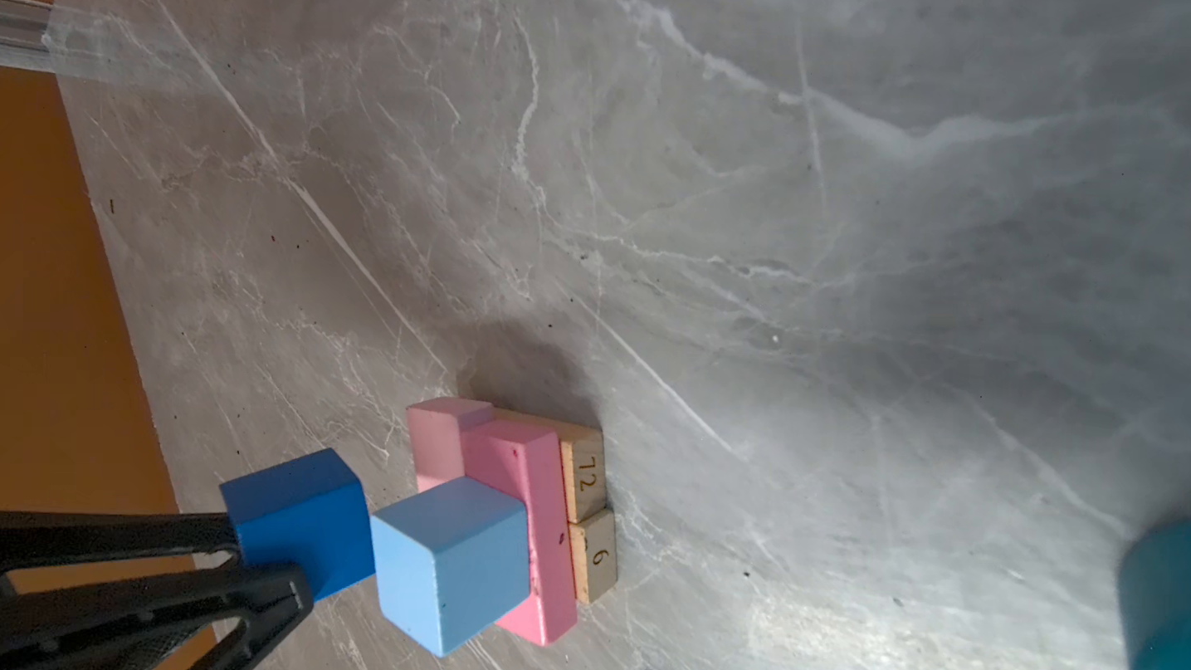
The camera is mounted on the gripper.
Question: Straight-line distance, the pink bar at [508, 453] to the light-blue cube at [453, 536]? Measure in cm. No need to be exact.
Answer: 3 centimetres

Question: Jaw opening for the light-blue cube at [453, 536]? Measure in cm. No need to be exact.
Answer: 4 centimetres

